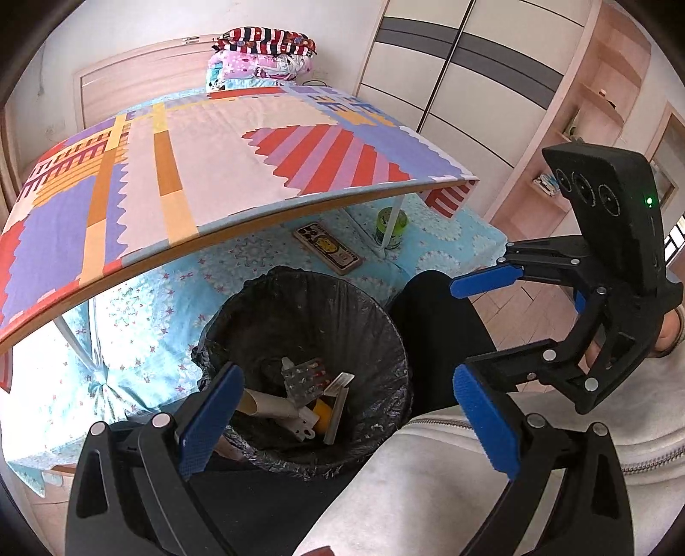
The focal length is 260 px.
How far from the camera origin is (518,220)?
1752 mm

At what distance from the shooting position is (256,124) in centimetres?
32.5

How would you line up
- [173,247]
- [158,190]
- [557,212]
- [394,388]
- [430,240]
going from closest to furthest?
1. [173,247]
2. [158,190]
3. [394,388]
4. [430,240]
5. [557,212]

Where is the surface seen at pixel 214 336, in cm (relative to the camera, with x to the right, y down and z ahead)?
(-14.0, 4.5, 24.5)

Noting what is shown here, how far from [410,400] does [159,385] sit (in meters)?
0.385

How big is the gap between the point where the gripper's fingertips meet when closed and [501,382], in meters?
0.078

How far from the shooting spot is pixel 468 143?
4.909ft

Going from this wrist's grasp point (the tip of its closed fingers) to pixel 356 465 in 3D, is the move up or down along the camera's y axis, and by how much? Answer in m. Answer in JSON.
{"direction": "down", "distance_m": 0.142}

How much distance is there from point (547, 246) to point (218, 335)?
317mm

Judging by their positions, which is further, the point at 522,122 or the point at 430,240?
the point at 522,122

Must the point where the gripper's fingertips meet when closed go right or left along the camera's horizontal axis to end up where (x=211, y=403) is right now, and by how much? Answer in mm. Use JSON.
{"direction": "left", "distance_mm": 50}

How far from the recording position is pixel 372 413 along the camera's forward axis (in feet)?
1.020

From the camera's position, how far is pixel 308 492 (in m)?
0.207

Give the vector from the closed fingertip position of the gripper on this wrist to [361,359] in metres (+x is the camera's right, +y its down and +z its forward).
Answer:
(0.017, 0.060, 0.233)

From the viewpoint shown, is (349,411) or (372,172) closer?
(372,172)

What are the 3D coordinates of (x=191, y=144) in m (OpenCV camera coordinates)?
(-0.210, -0.196, 0.259)

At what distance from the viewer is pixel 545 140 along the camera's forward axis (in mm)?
1064

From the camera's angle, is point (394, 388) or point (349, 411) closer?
point (394, 388)

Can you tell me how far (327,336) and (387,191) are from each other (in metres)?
0.217

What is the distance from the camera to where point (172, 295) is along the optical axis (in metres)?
0.403

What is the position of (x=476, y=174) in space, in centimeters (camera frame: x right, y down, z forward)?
(89.3, -83.1, 155.9)

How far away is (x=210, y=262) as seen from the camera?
0.461 m

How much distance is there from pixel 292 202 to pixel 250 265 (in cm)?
29.4

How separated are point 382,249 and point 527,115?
1.494 meters

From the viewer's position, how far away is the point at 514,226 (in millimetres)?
1802

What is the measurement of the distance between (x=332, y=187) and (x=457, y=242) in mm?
603

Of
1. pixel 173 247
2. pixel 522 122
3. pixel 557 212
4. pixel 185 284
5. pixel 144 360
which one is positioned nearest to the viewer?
pixel 173 247
